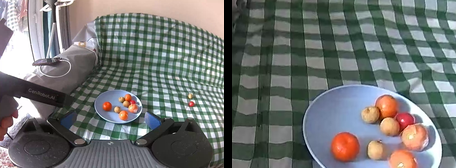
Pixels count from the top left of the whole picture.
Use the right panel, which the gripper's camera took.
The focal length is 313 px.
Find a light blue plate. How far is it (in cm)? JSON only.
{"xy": [327, 116], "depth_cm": 43.3}
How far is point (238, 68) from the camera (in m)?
0.504
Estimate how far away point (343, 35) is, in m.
0.609
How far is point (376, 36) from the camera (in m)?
0.613
